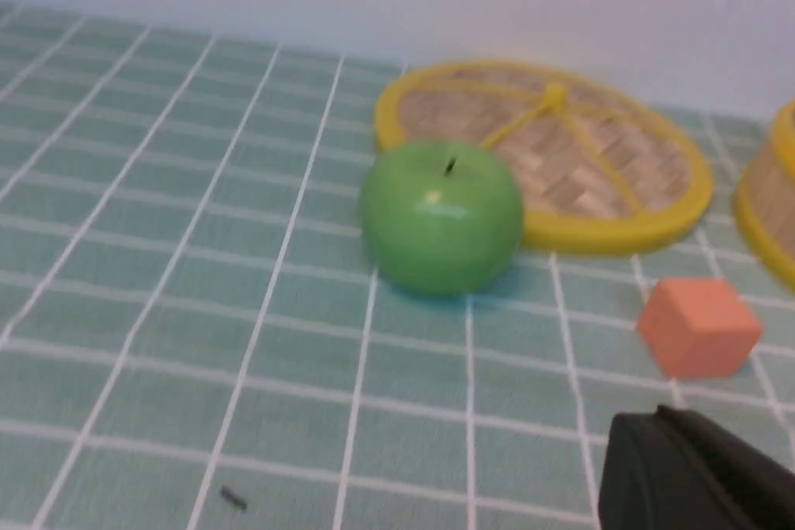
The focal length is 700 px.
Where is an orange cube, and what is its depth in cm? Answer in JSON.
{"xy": [698, 327], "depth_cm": 30.7}
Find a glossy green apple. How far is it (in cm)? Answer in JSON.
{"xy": [441, 214], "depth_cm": 30.0}
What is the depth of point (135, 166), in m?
0.38
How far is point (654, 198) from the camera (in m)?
0.41
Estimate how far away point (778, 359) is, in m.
0.35
